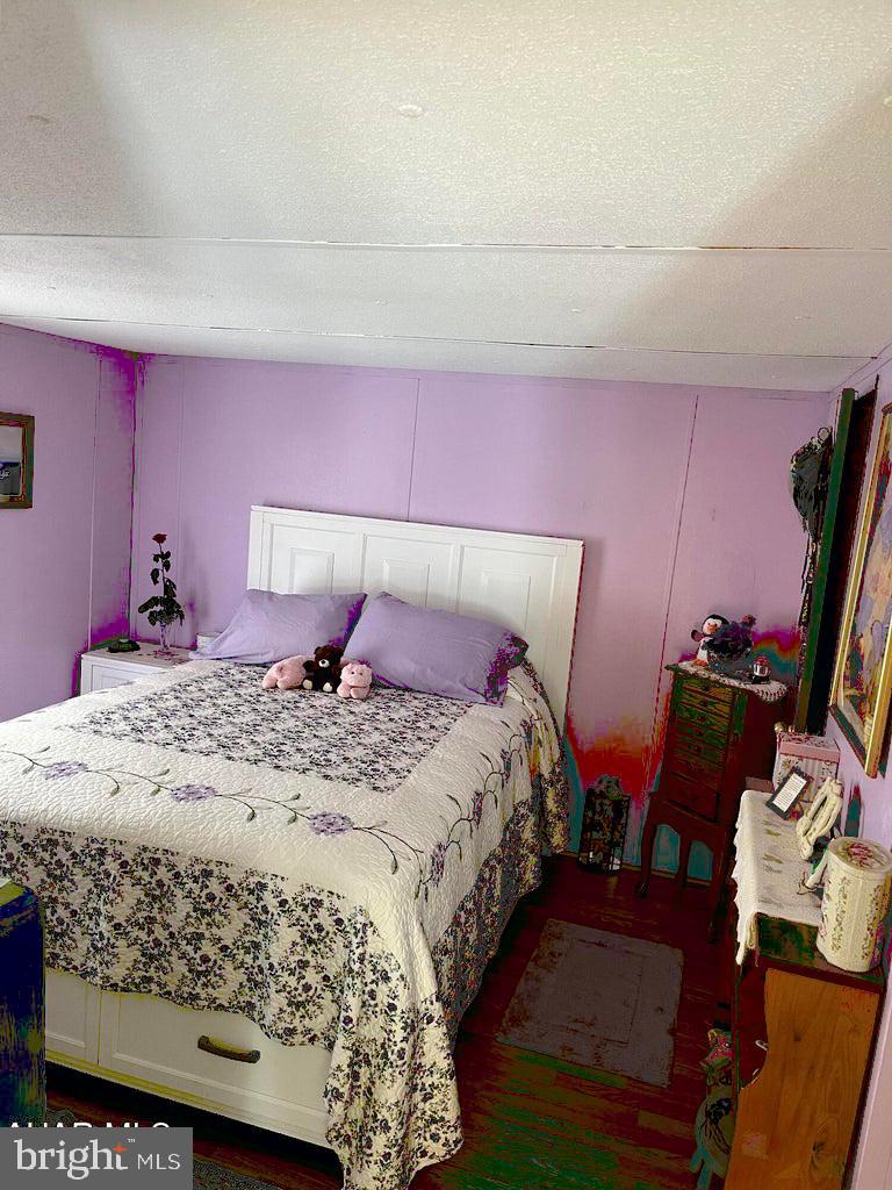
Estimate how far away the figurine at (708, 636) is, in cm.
373.2
